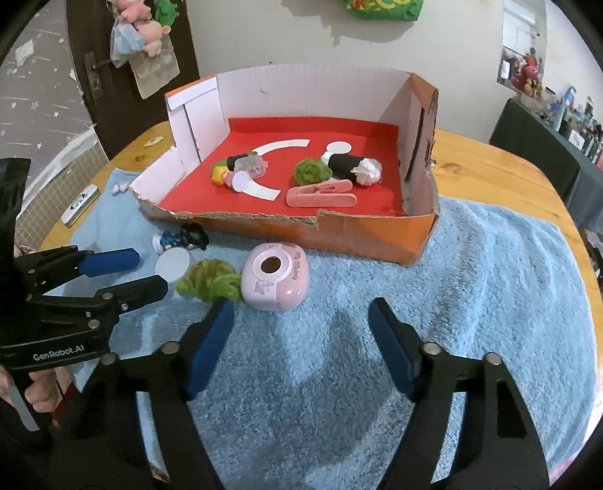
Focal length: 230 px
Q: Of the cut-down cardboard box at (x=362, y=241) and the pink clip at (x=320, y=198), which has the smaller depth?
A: the cut-down cardboard box
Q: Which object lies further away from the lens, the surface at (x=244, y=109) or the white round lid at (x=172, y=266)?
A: the surface at (x=244, y=109)
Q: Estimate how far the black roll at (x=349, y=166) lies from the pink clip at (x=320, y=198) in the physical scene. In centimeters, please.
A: about 5.2 cm
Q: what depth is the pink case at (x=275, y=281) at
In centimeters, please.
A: about 14.1 cm
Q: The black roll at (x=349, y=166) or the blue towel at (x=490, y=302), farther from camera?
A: the black roll
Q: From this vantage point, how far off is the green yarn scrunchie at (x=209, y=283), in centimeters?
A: about 14.4 cm
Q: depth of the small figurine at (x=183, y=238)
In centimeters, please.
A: about 18.1 cm
